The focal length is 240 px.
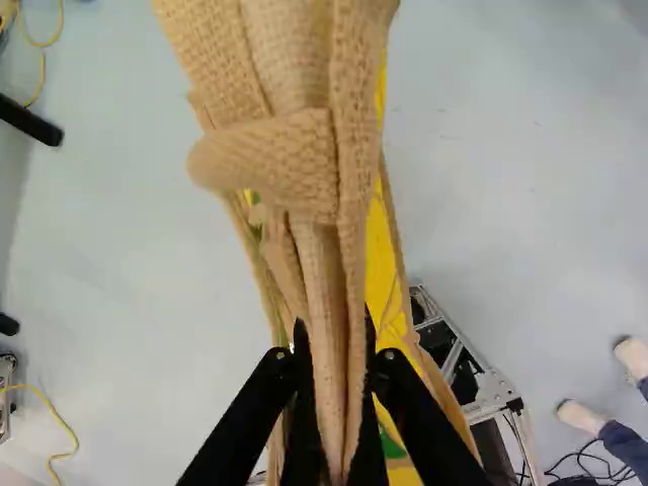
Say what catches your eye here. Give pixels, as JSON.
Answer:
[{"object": "bag", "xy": [329, 254]}]

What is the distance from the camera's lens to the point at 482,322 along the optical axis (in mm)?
937

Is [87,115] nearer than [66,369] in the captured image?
Yes

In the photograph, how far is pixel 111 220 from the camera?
0.872 metres

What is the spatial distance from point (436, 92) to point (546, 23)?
1.260 ft

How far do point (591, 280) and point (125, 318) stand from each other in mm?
1822

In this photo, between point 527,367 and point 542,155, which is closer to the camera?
point 542,155

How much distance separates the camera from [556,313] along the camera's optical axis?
0.920m

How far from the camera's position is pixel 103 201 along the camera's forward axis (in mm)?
856

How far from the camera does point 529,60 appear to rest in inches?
28.56

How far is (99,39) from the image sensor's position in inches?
28.80

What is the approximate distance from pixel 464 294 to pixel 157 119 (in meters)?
1.233

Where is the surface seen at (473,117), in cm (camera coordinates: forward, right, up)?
(77.0, 45.1, 43.3)

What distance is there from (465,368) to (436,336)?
0.431ft

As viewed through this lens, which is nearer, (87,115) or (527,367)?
(87,115)

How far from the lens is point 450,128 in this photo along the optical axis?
0.779 meters

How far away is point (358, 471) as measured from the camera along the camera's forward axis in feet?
0.260

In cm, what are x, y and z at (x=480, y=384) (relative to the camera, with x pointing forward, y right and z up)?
(40.4, 24.9, -22.1)
